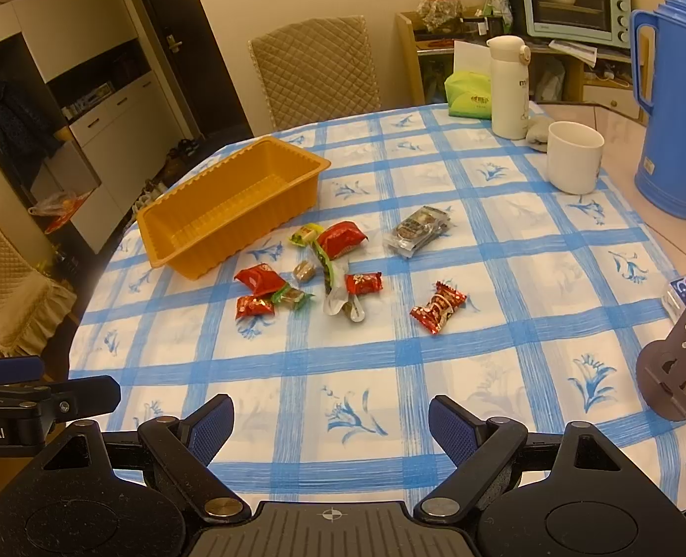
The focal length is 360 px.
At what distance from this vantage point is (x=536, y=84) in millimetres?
1163

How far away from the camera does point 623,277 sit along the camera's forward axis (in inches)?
13.03

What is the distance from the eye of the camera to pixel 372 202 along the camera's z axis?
514 mm

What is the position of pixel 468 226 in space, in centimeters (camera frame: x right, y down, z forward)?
(15.5, -6.7, 43.9)

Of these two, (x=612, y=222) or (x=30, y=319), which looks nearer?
(x=612, y=222)

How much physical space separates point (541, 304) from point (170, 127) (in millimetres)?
3340

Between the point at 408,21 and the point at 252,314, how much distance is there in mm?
1006

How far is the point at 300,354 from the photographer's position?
0.36m

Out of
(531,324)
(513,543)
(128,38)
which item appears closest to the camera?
(513,543)

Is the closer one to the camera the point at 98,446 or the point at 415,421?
the point at 98,446

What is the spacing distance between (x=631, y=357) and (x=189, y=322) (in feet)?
1.62

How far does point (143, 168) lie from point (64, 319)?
144.5 centimetres

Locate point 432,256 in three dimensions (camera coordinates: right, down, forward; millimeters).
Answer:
(102, -26, 415)

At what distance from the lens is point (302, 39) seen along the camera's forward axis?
113.4cm

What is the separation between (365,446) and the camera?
281mm

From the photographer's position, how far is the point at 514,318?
1.091 feet

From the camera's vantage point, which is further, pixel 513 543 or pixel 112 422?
pixel 112 422

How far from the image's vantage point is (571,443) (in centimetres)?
6.9

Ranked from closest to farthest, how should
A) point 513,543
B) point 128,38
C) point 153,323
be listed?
point 513,543 < point 153,323 < point 128,38

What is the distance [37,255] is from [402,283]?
241.3 cm

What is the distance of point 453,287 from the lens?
377 millimetres

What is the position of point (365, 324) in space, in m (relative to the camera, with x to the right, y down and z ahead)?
(0.022, 0.046, 0.369)

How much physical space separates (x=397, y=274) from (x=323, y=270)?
8.9cm
